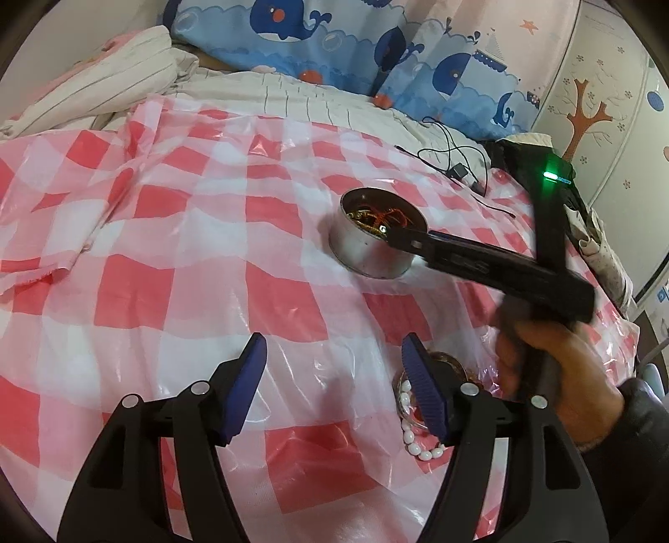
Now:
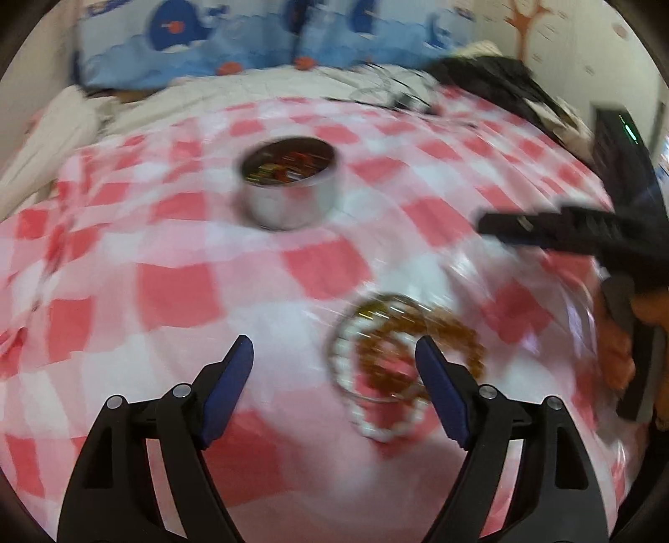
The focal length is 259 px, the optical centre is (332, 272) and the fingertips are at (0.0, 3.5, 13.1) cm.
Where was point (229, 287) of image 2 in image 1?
[327, 313]
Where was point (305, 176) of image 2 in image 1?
[389, 230]
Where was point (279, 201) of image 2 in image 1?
[368, 247]
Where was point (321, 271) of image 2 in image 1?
[391, 319]
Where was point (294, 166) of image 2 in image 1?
[384, 218]
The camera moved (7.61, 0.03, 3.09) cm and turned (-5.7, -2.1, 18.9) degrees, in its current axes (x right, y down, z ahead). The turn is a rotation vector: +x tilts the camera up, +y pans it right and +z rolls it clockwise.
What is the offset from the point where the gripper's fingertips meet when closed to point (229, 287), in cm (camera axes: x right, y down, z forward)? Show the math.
Match in image 1: (327, 313)
Lens distortion: small
Without the rotation = (327, 313) rotated by (5.7, 2.1, -18.9) degrees = (346, 285)
Shift in x = 346 − 229 = 117 px
Pixels from centre = 346 − 332 = 14 px
Depth = (focal length × move right − pixels from centre × move ahead) ÷ shift = (259 × 7.61 − 14 × 3.09) ÷ 117 = (1970.99 − 43.26) ÷ 117 = 1927.73 ÷ 117 = 16.5 cm
Right of the camera ≈ -7.0 cm
Down from the camera ≈ 1.0 cm
From the fingertips = (right, down, depth) − fingertips = (-7.0, 1.0, 16.5) − (0.0, 3.5, 13.1) = (-7.0, -2.5, 3.4) cm
If I closed now, would that point be between the fingertips? no
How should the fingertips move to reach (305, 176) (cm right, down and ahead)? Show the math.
Match in image 1: (389, 230)
Lens distortion: small
Without the rotation = (389, 230) rotated by (5.7, 2.1, -18.9) degrees = (379, 185)
Shift in x = 379 − 305 = 74 px
Pixels from centre = 379 − 332 = 47 px
Depth = (focal length × move right − pixels from centre × move ahead) ÷ shift = (259 × 7.61 − 47 × 3.09) ÷ 74 = (1970.99 − 145.23) ÷ 74 = 1825.76 ÷ 74 = 24.7 cm
Right of the camera ≈ -2.7 cm
Down from the camera ≈ -9.7 cm
From the fingertips = (right, down, depth) − fingertips = (-2.7, -9.7, 24.7) − (0.0, 3.5, 13.1) = (-2.7, -13.2, 11.6) cm
If I closed now, would that point be between the fingertips? no
